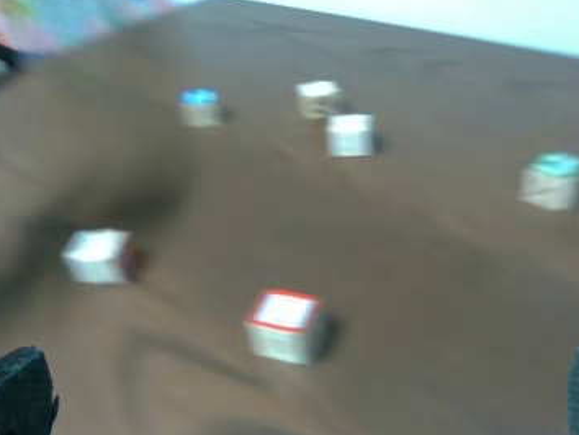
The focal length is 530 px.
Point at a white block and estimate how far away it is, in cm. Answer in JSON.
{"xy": [350, 128], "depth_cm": 48.5}
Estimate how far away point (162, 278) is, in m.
0.400
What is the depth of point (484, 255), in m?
0.373
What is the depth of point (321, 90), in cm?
55.7
